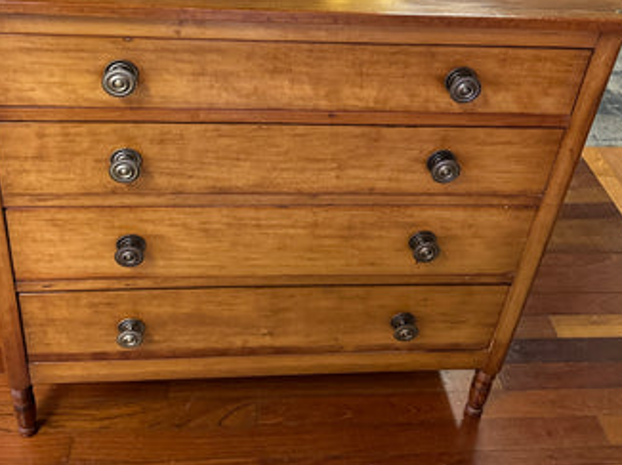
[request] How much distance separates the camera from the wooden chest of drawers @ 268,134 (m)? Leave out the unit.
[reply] 1.69
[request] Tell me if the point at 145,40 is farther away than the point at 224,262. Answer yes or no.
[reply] No
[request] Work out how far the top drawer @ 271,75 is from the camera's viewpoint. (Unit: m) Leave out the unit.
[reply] 1.63
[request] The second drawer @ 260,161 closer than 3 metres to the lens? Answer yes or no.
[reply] Yes
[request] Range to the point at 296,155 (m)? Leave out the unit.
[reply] 1.72
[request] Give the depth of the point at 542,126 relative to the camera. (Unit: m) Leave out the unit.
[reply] 1.74
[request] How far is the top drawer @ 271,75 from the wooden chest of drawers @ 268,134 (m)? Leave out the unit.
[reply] 0.11
